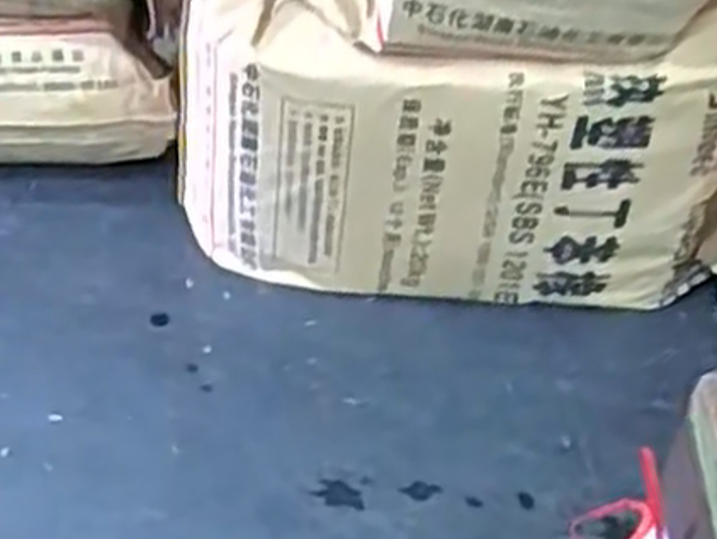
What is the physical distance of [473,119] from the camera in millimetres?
1422

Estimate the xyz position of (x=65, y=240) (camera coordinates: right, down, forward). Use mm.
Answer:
(-418, -42, 1678)

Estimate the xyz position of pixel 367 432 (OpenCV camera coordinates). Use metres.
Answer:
(0.011, 0.196, 1.431)

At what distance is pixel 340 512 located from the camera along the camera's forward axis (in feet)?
4.369

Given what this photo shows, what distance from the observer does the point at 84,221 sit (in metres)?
1.720

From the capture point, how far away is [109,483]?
1326 mm

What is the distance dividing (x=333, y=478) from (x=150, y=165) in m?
0.622

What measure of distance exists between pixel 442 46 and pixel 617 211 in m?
0.342

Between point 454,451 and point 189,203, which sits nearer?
point 454,451

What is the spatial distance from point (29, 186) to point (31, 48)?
227 millimetres

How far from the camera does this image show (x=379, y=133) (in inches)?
56.13

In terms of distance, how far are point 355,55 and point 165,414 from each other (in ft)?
1.563

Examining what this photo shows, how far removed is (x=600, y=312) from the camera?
159.8 centimetres

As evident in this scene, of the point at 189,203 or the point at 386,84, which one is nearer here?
the point at 386,84

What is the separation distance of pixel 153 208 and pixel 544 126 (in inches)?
23.68

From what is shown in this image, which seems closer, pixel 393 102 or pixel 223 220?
pixel 393 102

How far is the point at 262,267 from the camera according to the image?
1.592 meters

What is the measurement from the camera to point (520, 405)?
1472mm

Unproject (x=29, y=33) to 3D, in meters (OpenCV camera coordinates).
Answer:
(-0.463, -0.334, 1.663)

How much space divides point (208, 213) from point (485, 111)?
1.323ft

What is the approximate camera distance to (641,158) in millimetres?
1493
